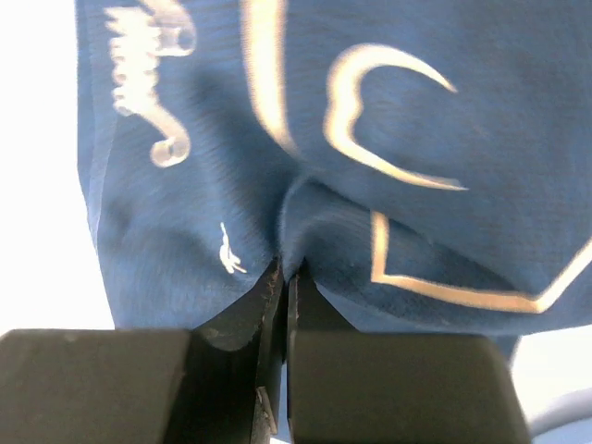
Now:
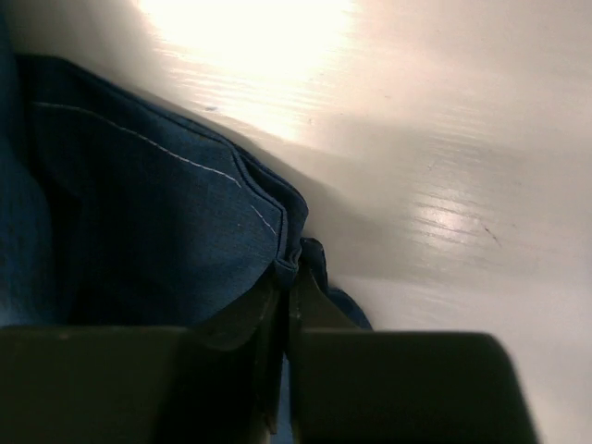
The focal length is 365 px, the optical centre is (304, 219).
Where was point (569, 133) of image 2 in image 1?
out of view
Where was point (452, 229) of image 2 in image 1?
out of view
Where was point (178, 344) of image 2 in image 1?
on the gripper
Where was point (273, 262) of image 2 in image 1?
on the gripper
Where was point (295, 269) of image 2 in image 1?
on the gripper
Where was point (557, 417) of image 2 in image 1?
out of view
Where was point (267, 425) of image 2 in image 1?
on the gripper
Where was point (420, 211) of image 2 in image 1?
out of view
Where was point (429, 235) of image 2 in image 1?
out of view
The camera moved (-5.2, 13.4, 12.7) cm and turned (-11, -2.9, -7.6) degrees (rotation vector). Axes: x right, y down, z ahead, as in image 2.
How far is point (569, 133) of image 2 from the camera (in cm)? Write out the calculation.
Same point in image 1: out of view, so can't triangulate
Depth by eye ≈ 10.8 cm
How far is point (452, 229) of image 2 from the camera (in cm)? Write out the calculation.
Same point in image 1: out of view, so can't triangulate
Depth by eye ≈ 13.0 cm
